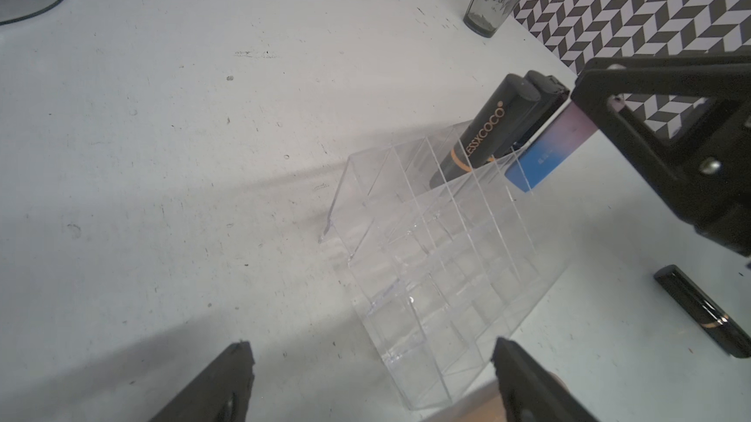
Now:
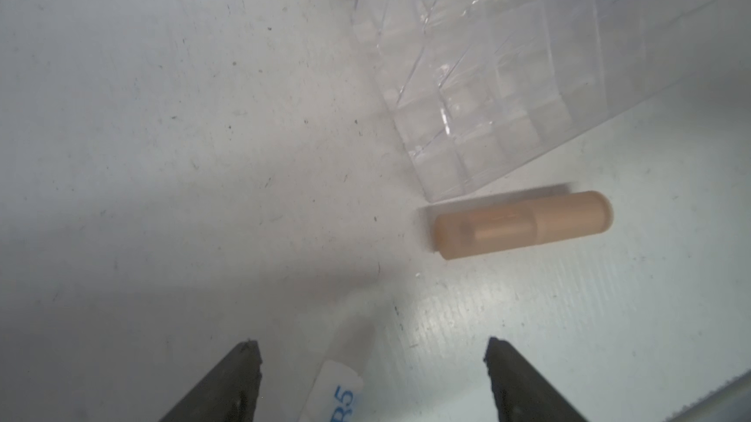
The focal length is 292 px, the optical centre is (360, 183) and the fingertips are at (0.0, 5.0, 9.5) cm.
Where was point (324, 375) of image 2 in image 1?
out of view
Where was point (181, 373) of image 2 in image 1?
out of view
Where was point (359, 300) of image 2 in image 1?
out of view
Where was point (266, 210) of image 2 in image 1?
out of view
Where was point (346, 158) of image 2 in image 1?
[328, 387]
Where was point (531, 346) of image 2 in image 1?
out of view
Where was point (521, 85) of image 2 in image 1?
[461, 279]
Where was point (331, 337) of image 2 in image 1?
out of view
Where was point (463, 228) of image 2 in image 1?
out of view
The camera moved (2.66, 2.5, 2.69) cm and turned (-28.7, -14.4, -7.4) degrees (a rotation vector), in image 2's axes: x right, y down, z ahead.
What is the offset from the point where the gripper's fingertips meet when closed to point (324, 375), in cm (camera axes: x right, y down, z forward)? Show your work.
Same point in image 1: out of view, so can't triangulate
Depth by eye ≈ 13.1 cm
Right of the camera ≈ -1.7 cm
Down from the camera ≈ 8.1 cm
From the fingertips = (right, down, depth) - fingertips = (-1.7, 8.1, 13.1) - (0.0, 5.0, 9.5) = (-1.7, 3.1, 3.6) cm
If I closed now, would that point be between the fingertips? no
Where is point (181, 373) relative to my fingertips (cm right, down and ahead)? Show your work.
Same point in image 1: out of view, so can't triangulate
Depth by eye ≈ 12.4 cm
Right of the camera ≈ -7.7 cm
Down from the camera ≈ 7.6 cm
From the fingertips = (right, down, depth) - fingertips = (-7.7, 7.6, 12.4) - (0.0, 5.0, 9.5) = (-7.7, 2.6, 2.9) cm
If I closed now, would that point be between the fingertips? no
